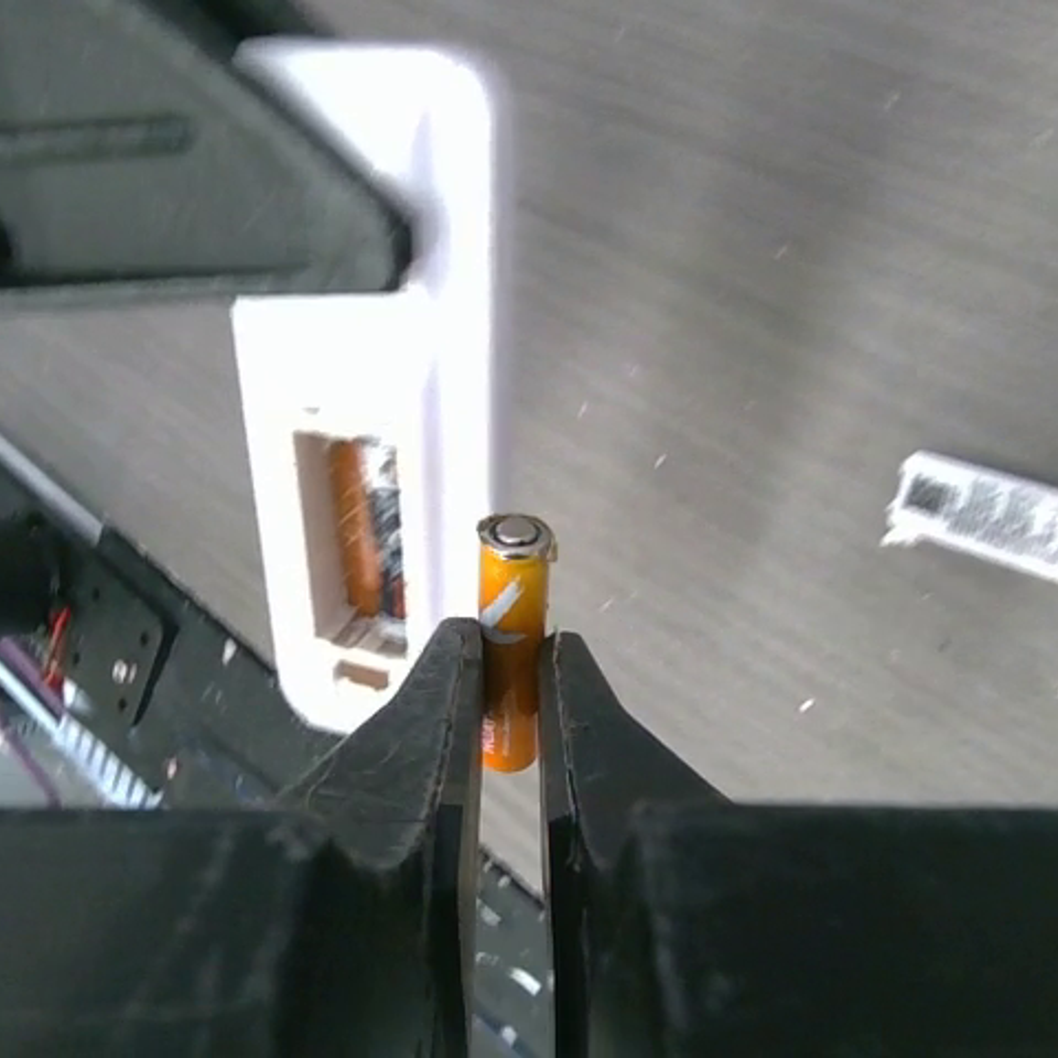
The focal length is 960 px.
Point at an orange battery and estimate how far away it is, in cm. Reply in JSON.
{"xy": [512, 534], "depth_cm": 13.2}
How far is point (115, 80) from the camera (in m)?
0.137
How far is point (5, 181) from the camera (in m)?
0.150
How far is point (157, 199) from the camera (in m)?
0.143
